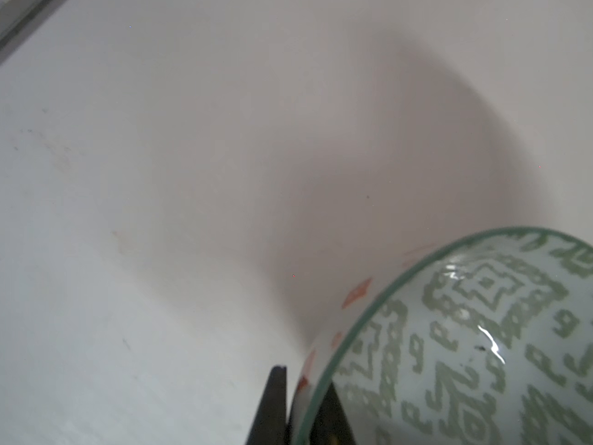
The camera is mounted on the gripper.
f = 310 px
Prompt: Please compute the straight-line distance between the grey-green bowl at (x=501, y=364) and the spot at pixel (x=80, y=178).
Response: 18.1 cm

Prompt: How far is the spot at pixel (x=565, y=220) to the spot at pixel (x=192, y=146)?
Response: 17.6 cm

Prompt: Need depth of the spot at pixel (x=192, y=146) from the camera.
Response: 12.4 cm

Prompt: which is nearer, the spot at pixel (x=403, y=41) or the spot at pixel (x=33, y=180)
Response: the spot at pixel (x=33, y=180)

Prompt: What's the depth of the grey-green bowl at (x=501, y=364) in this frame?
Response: 13.0 cm

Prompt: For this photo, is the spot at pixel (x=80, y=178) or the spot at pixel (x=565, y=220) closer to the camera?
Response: the spot at pixel (x=80, y=178)

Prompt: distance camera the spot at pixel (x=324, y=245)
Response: 13.2 cm

